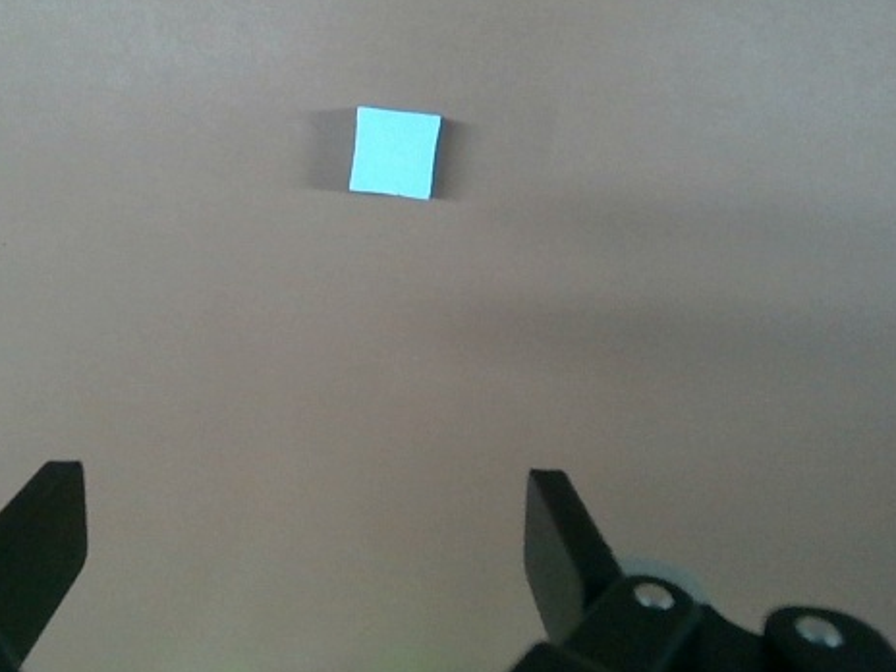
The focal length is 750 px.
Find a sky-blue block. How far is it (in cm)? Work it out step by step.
Pixel: (396, 141)
Opposite edges: (390, 193), (400, 111)
Apparent size = √((400 − 390)² + (193 − 111)²) = 83 px
Actual size ≈ 5.9 cm
Distance = focal length × actual size ÷ apparent size = 750 × 5.9 ÷ 83 = 53.3 cm
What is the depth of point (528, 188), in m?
0.60
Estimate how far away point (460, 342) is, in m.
0.62
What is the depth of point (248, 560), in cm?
65.8
